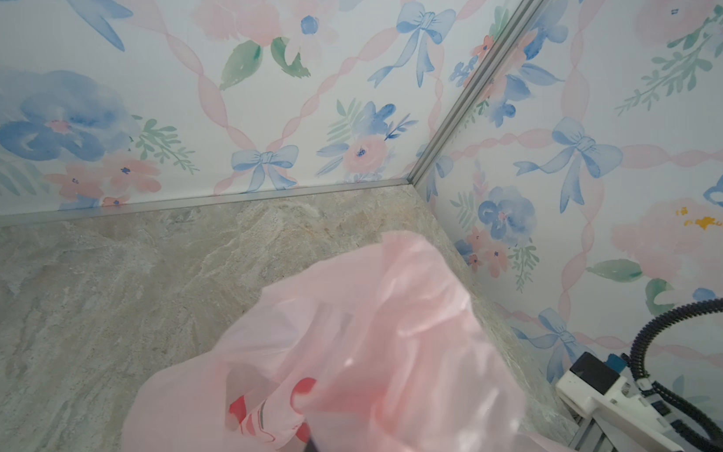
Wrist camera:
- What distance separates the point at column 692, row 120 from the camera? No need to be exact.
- Around 50 cm.
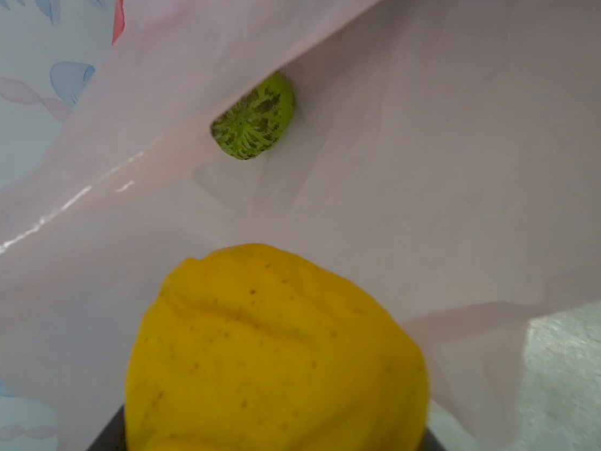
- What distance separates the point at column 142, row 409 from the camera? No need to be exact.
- Around 7 cm.
